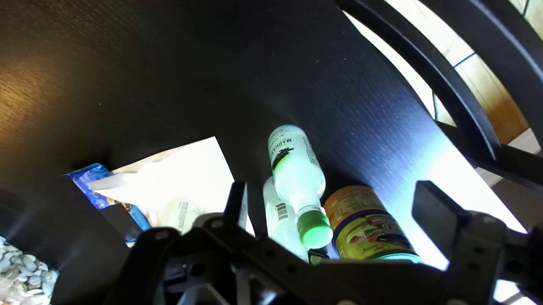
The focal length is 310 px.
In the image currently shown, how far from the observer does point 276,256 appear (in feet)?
0.292

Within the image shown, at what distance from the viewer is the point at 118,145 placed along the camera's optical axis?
1.188 feet

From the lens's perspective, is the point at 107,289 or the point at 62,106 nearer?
the point at 62,106

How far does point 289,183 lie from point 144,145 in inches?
7.53

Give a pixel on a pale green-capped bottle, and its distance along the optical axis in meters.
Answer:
(297, 169), 0.280 meters

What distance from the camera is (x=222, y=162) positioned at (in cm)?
38.6

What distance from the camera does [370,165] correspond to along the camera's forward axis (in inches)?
16.29

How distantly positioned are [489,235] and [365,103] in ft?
0.924

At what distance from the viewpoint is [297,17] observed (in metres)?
0.313

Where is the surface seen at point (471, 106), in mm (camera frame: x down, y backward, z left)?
(-64, -410, -260)

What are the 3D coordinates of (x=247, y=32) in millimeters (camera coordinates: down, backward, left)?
(-124, -315, 26)

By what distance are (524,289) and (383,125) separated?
0.288 m

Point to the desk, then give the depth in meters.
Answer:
[191, 85], 0.336 meters

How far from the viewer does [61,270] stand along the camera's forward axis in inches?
17.72

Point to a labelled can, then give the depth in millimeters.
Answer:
[373, 228], 342 millimeters

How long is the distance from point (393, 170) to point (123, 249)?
0.393m

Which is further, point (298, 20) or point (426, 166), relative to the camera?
point (426, 166)

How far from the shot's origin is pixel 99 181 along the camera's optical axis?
0.341 m

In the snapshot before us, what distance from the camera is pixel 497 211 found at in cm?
48.4

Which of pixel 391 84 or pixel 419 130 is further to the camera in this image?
pixel 419 130
